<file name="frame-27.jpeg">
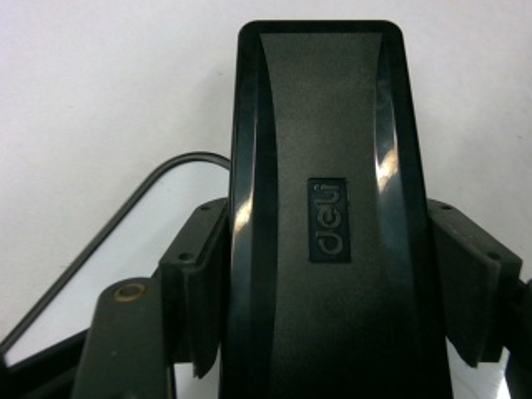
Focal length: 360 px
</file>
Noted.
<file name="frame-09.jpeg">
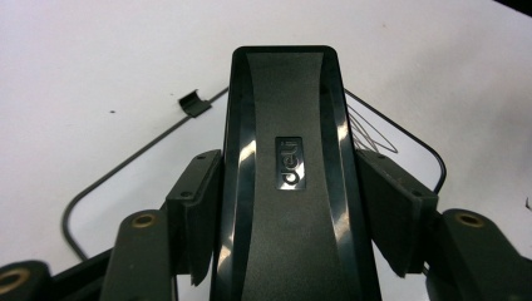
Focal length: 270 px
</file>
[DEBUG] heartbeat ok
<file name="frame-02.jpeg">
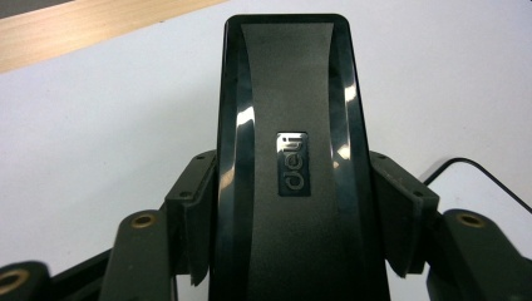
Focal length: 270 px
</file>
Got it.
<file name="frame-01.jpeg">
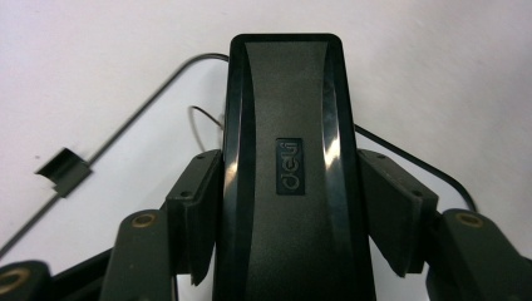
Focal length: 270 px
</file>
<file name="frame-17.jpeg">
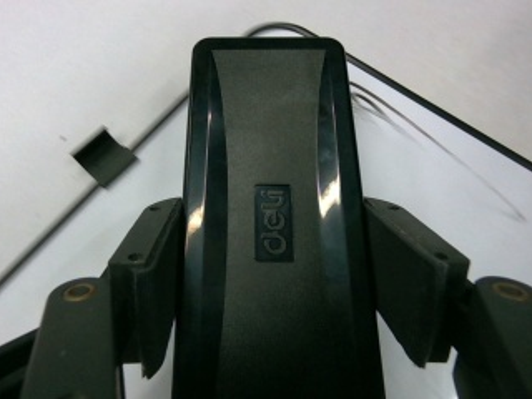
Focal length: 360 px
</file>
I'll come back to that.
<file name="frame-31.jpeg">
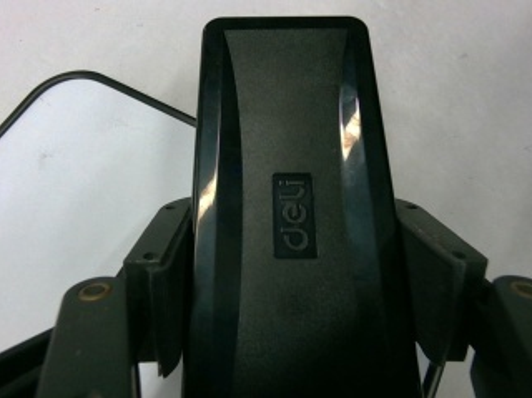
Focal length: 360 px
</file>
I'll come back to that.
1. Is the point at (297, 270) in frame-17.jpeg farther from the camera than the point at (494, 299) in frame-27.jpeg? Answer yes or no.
Yes.
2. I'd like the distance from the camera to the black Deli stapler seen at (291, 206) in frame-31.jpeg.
8.0 centimetres.
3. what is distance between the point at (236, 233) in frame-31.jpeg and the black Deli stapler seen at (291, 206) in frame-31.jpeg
1.3 centimetres.
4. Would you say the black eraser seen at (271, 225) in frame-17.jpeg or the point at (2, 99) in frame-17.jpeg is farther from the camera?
The point at (2, 99) in frame-17.jpeg.
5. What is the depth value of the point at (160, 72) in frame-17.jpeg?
15.2 centimetres.
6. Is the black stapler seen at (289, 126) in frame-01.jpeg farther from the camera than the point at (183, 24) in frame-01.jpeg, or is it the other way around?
The point at (183, 24) in frame-01.jpeg.
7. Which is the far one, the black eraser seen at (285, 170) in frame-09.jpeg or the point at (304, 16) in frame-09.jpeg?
The point at (304, 16) in frame-09.jpeg.
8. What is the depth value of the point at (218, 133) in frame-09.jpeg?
19.1 centimetres.
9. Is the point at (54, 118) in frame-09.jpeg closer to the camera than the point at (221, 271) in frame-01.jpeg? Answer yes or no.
No.
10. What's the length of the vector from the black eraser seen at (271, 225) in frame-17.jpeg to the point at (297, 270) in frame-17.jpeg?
1.2 centimetres.
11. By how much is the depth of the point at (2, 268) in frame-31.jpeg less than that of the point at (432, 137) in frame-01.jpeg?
2.5 centimetres.
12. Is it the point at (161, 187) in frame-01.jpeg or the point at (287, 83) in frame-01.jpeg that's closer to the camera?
The point at (287, 83) in frame-01.jpeg.
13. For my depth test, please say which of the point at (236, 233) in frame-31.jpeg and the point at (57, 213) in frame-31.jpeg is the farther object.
The point at (57, 213) in frame-31.jpeg.
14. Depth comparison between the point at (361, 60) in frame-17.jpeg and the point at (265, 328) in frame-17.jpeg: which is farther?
The point at (361, 60) in frame-17.jpeg.
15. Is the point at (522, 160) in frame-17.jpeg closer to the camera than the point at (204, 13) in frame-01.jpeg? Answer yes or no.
Yes.
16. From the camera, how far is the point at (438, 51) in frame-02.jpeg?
27.3 centimetres.
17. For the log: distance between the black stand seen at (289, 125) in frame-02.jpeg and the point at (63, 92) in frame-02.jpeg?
19.9 centimetres.
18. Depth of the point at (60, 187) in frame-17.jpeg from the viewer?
13.1 centimetres.
